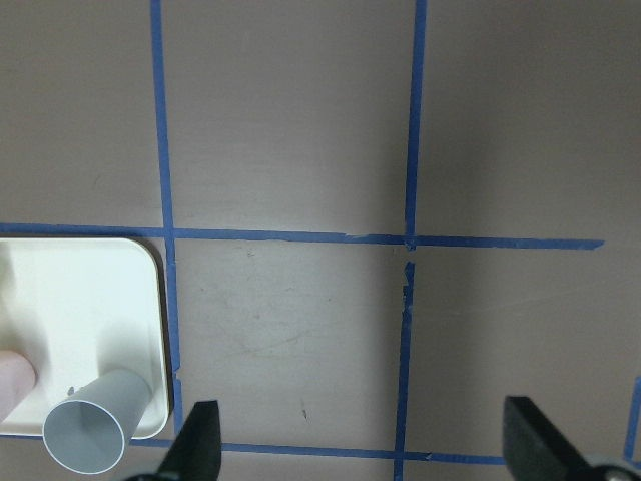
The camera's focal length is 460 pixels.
Compute the x-y correction (end-effector frame, no approach) needed to point the gripper at the cup located at (87, 430). Round it. Spell it out.

ten inches left, seven inches down

how far in front of the tool tip is the cup located at (87, 430), along the approach
Round it. Spell it out.

eleven inches

